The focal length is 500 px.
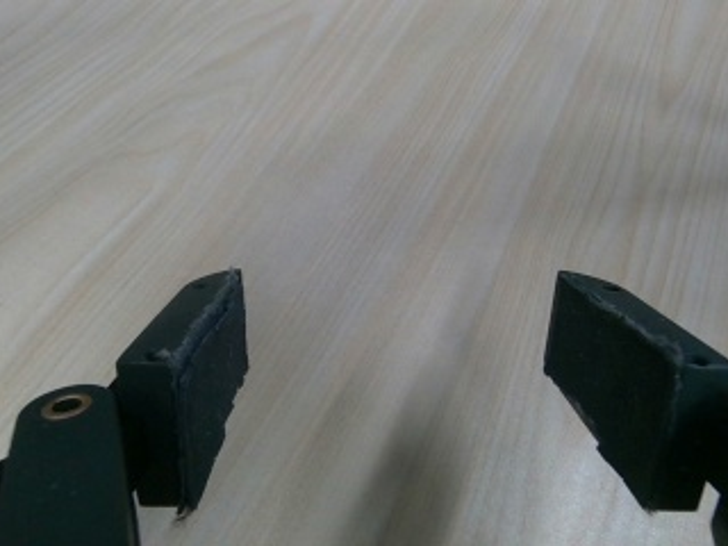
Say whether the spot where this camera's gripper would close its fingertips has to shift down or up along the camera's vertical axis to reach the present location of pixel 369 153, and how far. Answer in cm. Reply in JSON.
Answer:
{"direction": "up", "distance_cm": 5.4}

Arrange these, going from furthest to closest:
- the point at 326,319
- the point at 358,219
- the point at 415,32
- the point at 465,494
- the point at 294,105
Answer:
the point at 415,32 > the point at 294,105 > the point at 358,219 > the point at 326,319 > the point at 465,494

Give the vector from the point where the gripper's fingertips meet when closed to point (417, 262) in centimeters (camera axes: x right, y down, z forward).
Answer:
(1.0, -1.1, 5.2)

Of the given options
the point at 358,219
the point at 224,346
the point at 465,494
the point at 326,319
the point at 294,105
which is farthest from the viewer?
the point at 294,105

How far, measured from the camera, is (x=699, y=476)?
7.1 centimetres

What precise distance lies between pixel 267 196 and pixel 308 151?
2.7 cm

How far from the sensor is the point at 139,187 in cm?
18.0

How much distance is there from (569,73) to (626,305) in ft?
0.575

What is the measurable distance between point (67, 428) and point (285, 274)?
0.339ft

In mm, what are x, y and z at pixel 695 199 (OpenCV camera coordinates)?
(123, -27, 184)

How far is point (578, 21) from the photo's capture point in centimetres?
24.5

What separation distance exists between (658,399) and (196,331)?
0.069 metres

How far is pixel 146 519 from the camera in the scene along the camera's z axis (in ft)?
0.379

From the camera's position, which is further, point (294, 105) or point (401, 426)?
point (294, 105)

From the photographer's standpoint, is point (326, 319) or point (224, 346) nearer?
point (224, 346)

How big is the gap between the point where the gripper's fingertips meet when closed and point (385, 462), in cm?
4.6

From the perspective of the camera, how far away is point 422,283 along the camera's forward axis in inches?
6.36

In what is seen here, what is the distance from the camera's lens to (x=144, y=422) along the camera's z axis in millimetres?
68

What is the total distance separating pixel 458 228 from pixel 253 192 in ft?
0.246

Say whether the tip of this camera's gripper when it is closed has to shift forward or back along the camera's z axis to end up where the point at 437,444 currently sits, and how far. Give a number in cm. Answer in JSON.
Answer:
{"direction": "forward", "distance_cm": 2.0}

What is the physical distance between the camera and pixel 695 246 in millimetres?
172

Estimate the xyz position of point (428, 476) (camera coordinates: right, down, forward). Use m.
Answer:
(0.017, 0.053, 0.130)

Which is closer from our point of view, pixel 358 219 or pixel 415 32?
pixel 358 219

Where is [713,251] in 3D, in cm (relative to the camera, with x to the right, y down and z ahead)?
(12.0, -0.7, 17.1)

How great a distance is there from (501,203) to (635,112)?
0.083m

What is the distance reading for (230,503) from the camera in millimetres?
124

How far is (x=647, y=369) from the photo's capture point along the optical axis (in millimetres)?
73
